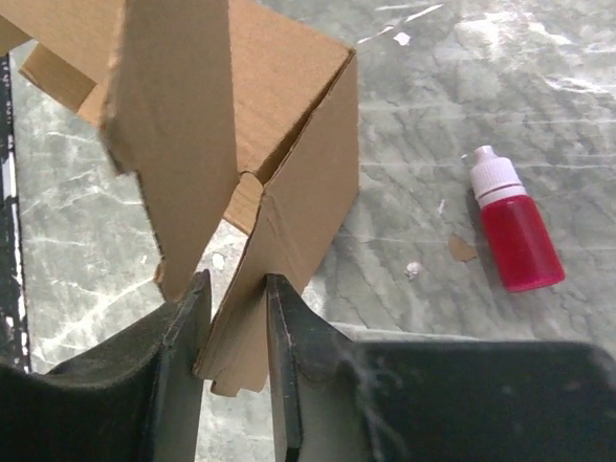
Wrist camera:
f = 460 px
For someone behind the camera facing the same way, is the small red dropper bottle at (524, 254) on their left-hand side? Return JSON.
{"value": "no"}
With the least rotation, the arm should get the small red dropper bottle at (524, 254) off the edge of the image. Should the camera yaw left or right? Return JSON.
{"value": "left"}
